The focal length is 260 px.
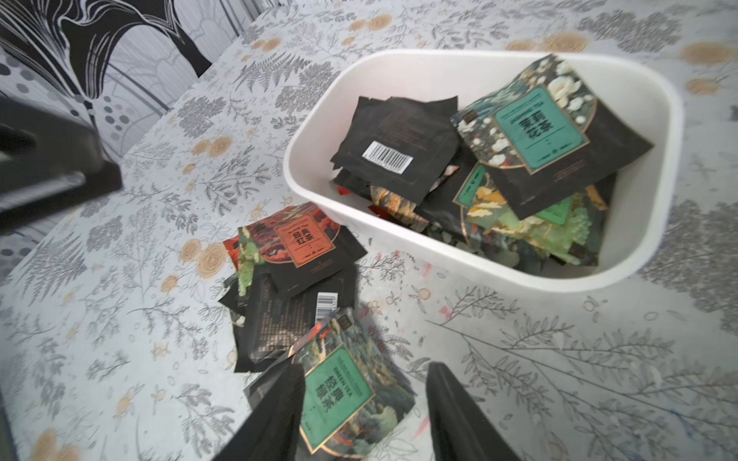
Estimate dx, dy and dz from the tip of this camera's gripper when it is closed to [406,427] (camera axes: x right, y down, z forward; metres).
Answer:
(0.026, 0.069, 0.073)

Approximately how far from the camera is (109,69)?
46.3 cm

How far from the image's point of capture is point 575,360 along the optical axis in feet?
0.518

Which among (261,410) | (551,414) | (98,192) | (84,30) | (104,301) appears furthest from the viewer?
(84,30)

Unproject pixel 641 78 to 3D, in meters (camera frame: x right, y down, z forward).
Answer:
(0.169, -0.087, 0.158)

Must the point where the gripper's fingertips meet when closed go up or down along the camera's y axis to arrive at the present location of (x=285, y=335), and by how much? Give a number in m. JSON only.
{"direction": "down", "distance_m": 0.024}

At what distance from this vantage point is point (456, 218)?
0.181m

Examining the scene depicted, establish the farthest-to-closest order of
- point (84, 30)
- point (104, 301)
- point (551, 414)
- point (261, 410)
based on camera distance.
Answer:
point (84, 30) > point (104, 301) > point (551, 414) > point (261, 410)

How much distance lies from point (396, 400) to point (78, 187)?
195 millimetres

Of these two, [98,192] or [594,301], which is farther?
[594,301]

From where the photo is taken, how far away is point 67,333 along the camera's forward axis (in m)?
0.301

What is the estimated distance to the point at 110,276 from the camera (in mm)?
324

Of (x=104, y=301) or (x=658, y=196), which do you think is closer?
(x=658, y=196)

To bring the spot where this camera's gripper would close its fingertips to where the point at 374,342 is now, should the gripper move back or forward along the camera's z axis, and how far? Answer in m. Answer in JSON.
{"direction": "forward", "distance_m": 0.100}

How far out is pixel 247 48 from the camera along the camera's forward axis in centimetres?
51.5

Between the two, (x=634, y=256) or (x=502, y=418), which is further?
(x=502, y=418)

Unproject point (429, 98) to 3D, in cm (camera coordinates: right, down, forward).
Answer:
(6.3, -12.3, 25.7)

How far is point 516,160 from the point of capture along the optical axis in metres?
0.174

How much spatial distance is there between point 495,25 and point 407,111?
0.222 m

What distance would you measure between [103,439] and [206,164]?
0.298 meters

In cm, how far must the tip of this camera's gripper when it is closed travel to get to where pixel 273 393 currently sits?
3.4

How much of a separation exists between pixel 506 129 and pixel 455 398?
0.554ft

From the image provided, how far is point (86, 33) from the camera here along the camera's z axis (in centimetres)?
43.0

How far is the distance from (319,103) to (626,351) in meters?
0.280

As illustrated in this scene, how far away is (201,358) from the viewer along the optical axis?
0.235 metres

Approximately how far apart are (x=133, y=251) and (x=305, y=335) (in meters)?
0.295

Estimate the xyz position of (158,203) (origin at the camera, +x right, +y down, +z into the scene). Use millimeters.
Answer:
(-294, -36, 366)
